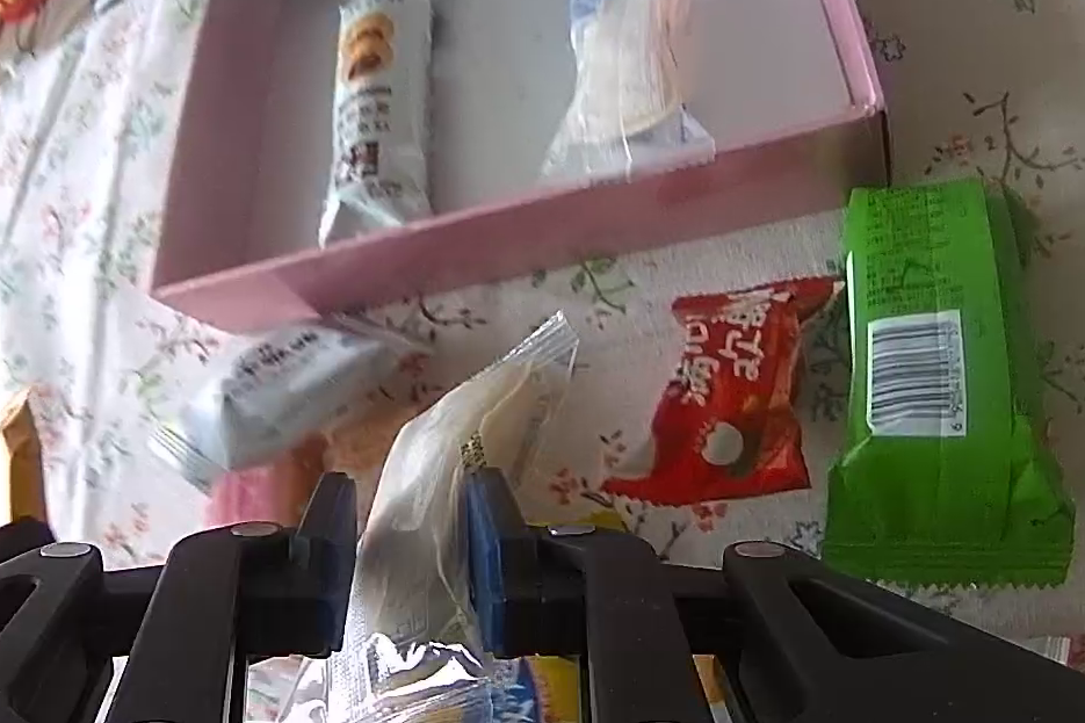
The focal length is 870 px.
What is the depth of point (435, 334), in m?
0.288
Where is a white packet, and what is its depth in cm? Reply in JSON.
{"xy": [381, 86], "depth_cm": 30.6}
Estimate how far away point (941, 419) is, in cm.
14.4
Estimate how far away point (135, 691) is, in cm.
6.3
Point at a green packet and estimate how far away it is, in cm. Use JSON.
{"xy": [947, 489], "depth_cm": 14.2}
